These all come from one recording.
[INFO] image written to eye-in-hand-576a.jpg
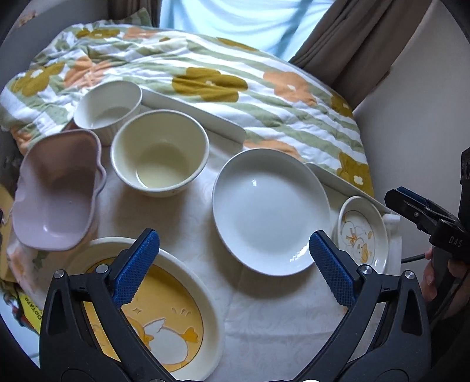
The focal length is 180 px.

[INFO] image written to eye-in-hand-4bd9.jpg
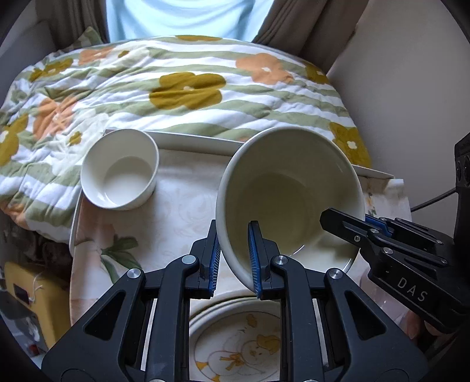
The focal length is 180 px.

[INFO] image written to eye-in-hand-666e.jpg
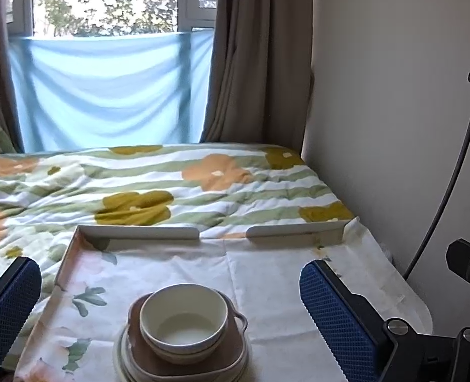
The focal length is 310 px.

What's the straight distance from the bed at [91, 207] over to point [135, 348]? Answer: 35.9 in
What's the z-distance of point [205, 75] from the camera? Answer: 66.1 in
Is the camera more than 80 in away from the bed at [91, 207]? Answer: nope
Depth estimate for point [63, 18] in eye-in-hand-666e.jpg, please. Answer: 53.3 in
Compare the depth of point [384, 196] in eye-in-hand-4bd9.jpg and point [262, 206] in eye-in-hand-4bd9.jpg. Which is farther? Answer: point [384, 196] in eye-in-hand-4bd9.jpg
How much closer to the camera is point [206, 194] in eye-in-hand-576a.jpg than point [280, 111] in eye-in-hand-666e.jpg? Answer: 54.4 in
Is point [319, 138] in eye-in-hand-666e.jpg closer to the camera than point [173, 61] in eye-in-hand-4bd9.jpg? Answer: nope
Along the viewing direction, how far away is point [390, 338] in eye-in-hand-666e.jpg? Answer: 3.0 in
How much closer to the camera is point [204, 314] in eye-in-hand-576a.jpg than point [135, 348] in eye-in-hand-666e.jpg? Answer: 7.8 in
